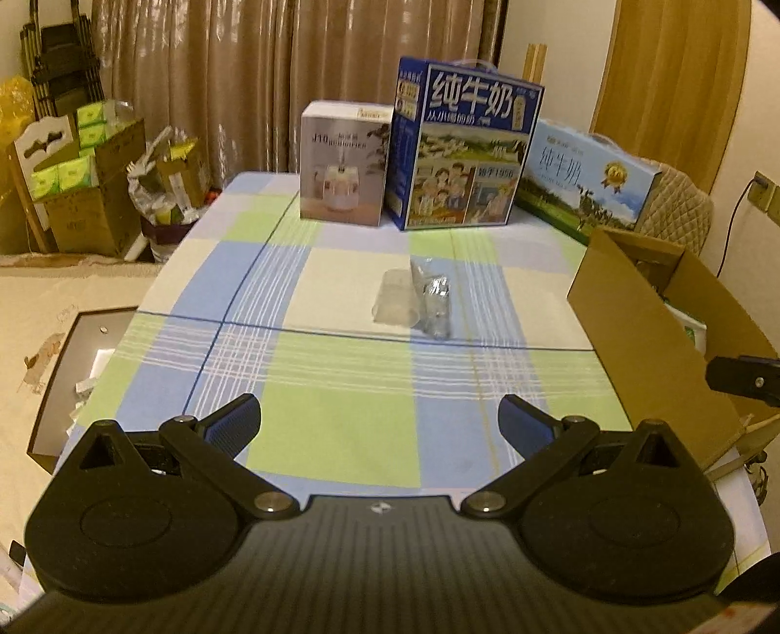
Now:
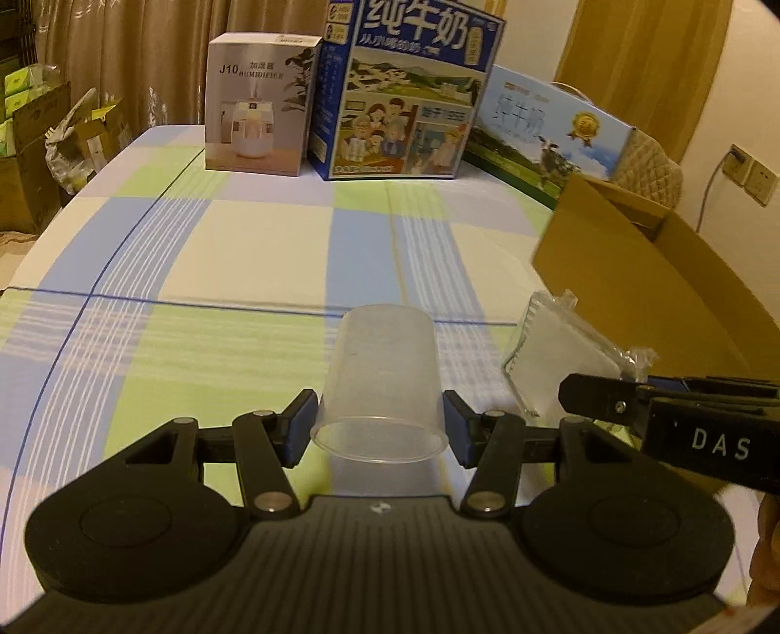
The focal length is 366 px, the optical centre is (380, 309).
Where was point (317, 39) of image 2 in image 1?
[390, 112]
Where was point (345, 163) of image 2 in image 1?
[418, 217]
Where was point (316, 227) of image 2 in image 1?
[398, 273]
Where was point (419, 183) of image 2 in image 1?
[477, 231]
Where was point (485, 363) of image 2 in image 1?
[525, 378]
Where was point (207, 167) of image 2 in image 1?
[302, 217]
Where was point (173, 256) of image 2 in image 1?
[289, 294]
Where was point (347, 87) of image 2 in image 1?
[418, 156]
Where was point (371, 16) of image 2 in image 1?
[434, 96]
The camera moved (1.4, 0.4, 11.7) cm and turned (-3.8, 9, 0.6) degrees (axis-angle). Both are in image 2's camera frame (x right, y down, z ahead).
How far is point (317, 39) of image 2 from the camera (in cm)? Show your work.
In image 1: (390, 112)
Lens distortion: too large to triangulate
Depth: about 36.2 cm
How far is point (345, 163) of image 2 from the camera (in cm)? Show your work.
In image 1: (418, 217)
Lens distortion: too large to triangulate
Depth: about 46.1 cm
